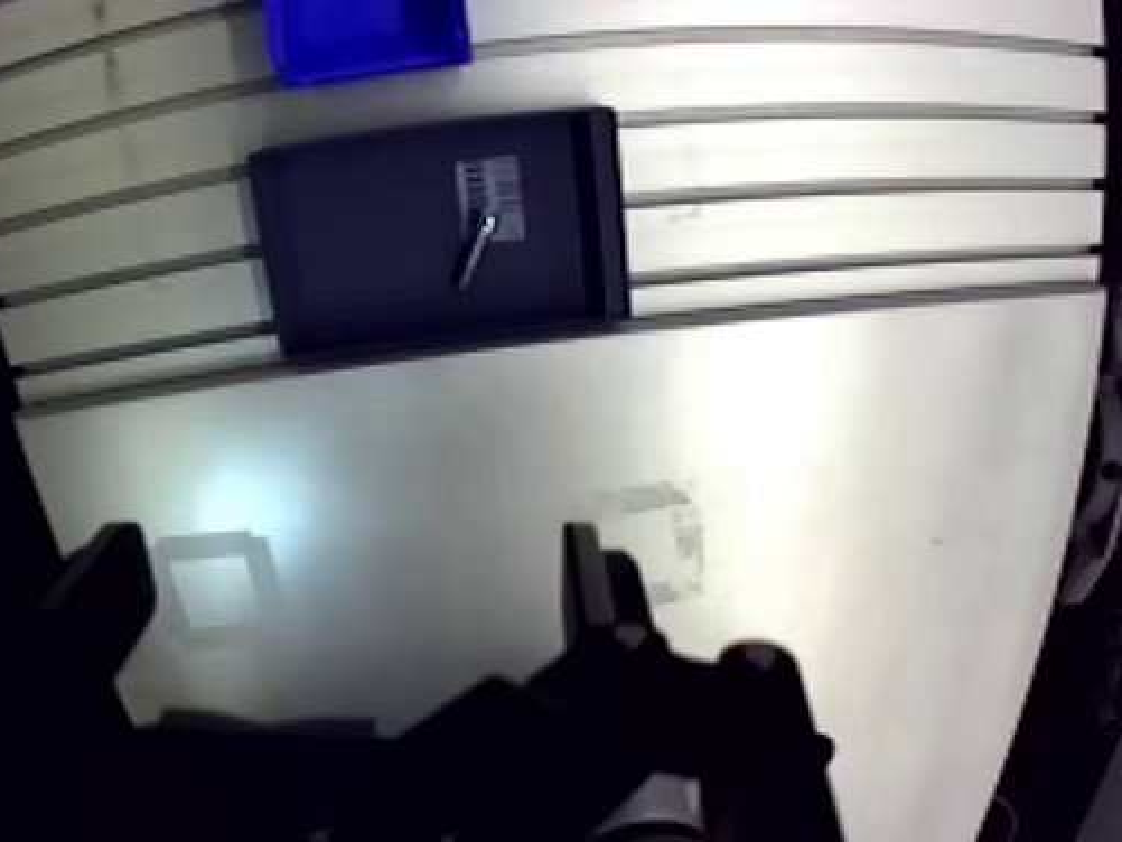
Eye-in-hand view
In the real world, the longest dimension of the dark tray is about 20.9 cm.
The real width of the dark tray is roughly 13.0 cm.
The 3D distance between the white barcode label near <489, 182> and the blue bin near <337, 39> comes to 12.5 cm.
